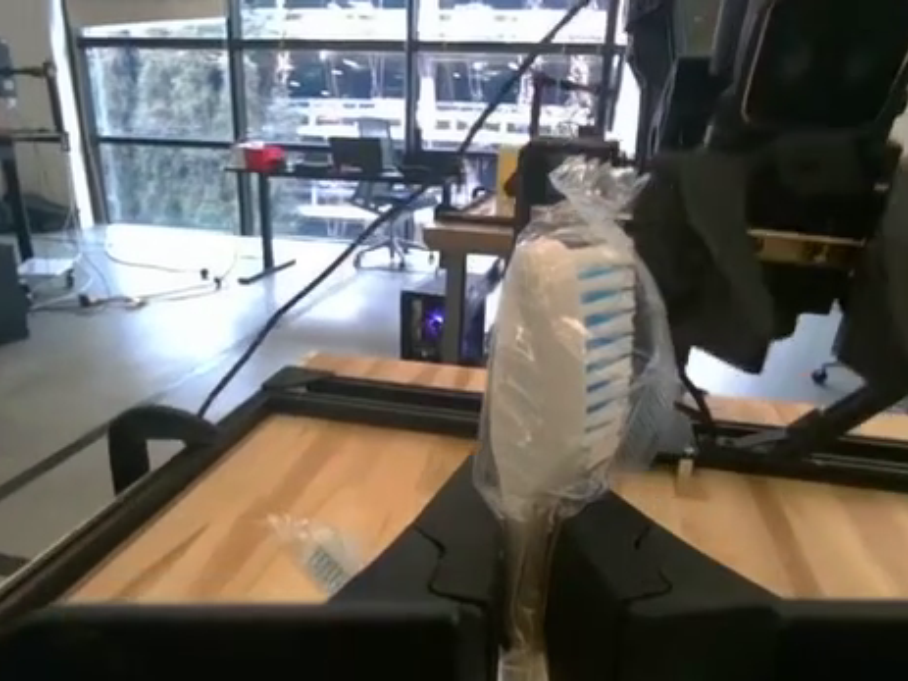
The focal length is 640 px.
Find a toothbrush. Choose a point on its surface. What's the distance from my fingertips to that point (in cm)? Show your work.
Where the fingertips would meet: at (515, 470), depth ≈ 11.0 cm
Toothbrush: at (559, 373), depth ≈ 8.0 cm
Forward = object depth − fingertip depth = 8.0 − 11.0 = -3.0 cm
Right of the fingertips ≈ 0.3 cm
Down from the fingertips ≈ -1.7 cm
Total distance = √(forward² + right² + down²) = √((-3.0)² + 0.3² + (-1.7)²) = 3.5 cm
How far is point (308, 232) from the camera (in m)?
4.618
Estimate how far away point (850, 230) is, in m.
0.204
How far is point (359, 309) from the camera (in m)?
3.756
